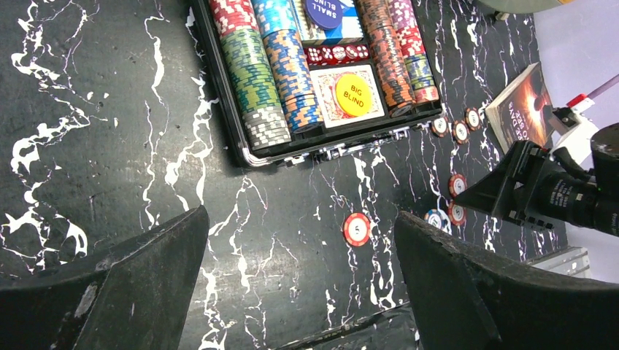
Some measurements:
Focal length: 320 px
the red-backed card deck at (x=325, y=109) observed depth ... 34.5 cm.
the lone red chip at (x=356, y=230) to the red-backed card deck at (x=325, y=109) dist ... 14.8 cm.
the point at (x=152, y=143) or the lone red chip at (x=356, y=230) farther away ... The lone red chip at (x=356, y=230).
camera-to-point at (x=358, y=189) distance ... 39.1 cm.
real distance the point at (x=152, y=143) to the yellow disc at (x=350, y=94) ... 21.2 cm.
